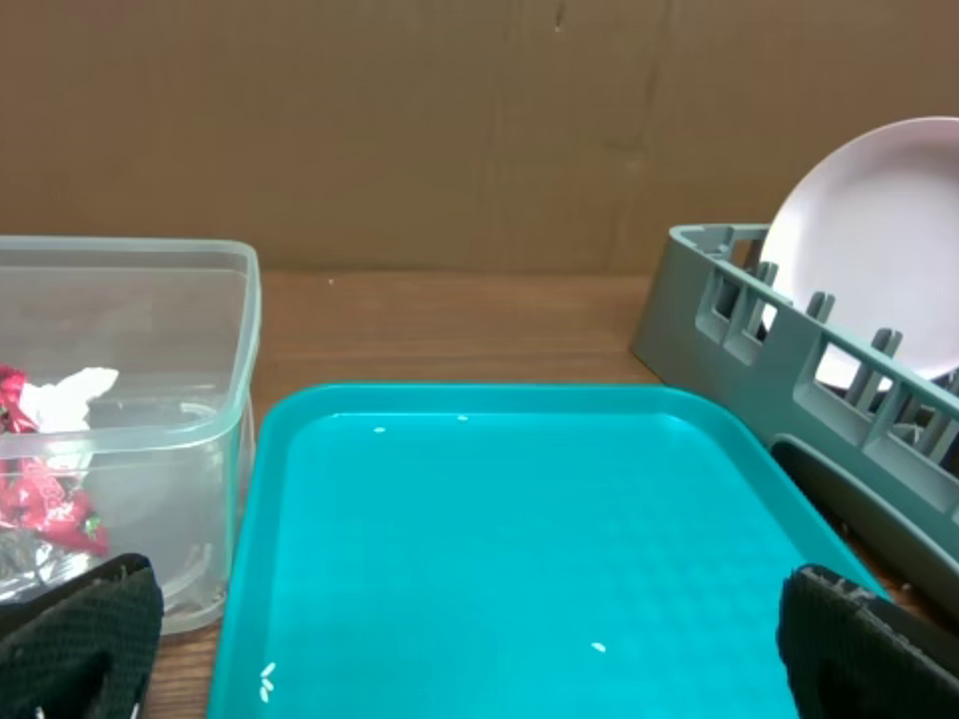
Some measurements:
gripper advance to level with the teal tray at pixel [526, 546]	18 centimeters
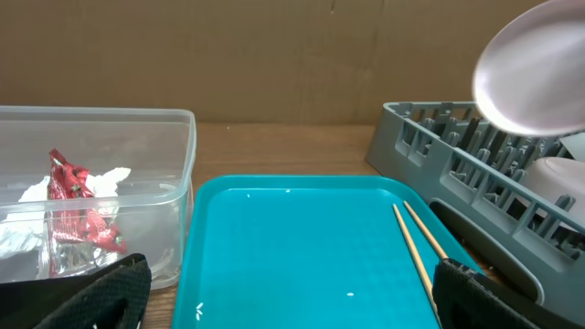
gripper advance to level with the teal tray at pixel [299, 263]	16 centimeters
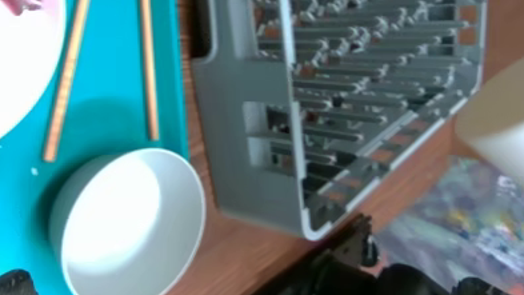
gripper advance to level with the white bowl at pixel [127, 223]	21 centimeters
